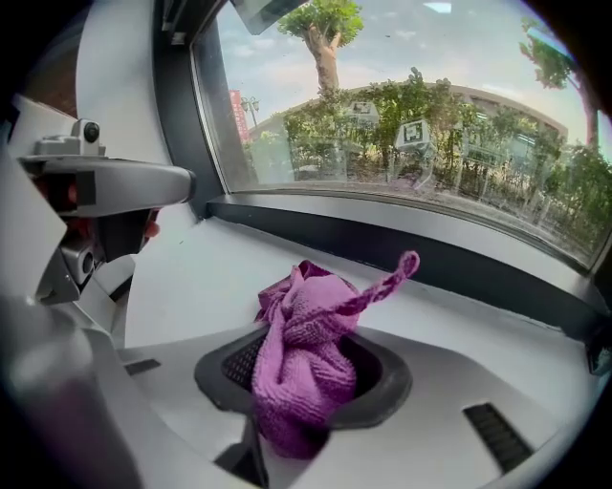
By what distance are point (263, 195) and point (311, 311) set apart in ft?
0.913

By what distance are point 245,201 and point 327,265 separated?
22.7 centimetres

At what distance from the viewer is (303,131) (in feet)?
0.683

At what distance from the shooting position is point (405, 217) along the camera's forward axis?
0.127 m

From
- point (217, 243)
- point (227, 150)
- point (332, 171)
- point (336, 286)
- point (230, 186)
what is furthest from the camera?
point (230, 186)

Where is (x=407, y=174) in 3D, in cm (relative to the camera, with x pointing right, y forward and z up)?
(13.4, 15.4, 9.8)

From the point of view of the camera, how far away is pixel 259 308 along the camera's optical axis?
0.141m

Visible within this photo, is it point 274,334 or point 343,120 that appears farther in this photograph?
point 343,120

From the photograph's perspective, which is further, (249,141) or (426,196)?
(249,141)

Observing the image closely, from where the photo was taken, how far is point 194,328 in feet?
0.415

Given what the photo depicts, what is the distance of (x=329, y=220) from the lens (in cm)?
16.4

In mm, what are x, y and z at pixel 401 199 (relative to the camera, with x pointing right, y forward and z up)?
(127, 166, 66)

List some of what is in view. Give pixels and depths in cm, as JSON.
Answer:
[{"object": "purple cloth", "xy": [308, 352], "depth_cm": 7.0}]

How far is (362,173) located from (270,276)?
0.646 ft

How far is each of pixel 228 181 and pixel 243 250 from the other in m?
0.356

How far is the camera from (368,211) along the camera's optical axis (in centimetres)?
14.8

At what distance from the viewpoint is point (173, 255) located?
27.0 cm

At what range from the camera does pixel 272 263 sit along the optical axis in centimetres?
19.5
